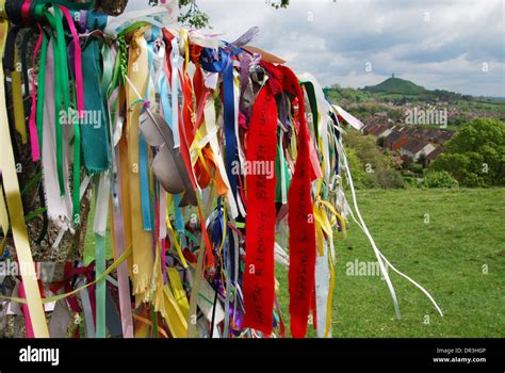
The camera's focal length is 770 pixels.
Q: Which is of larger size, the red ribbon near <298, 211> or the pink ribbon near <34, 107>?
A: Out of the red ribbon near <298, 211> and the pink ribbon near <34, 107>, the one that is bigger in person is the red ribbon.
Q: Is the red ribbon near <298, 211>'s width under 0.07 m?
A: Yes.
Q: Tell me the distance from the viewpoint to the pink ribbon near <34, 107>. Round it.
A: In camera coordinates, the pink ribbon near <34, 107> has a depth of 1.4 m.
